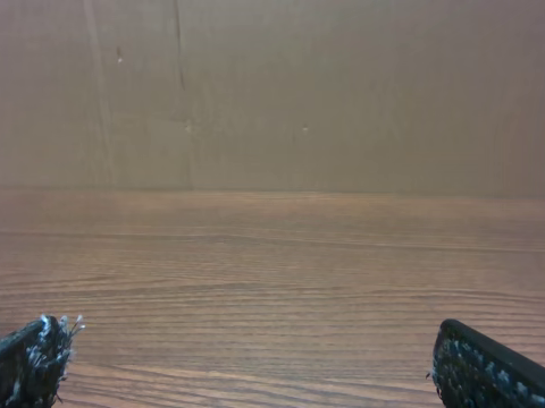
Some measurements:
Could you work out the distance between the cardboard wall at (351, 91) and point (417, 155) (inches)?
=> 6.0 inches.
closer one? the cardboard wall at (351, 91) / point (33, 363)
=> Point (33, 363).
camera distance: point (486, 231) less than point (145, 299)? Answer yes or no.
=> No.
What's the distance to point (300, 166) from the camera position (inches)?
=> 24.6 inches.
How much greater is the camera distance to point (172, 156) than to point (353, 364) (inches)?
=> 12.4 inches.
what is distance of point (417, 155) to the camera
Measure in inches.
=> 23.9 inches.
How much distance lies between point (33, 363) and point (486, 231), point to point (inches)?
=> 22.0 inches.
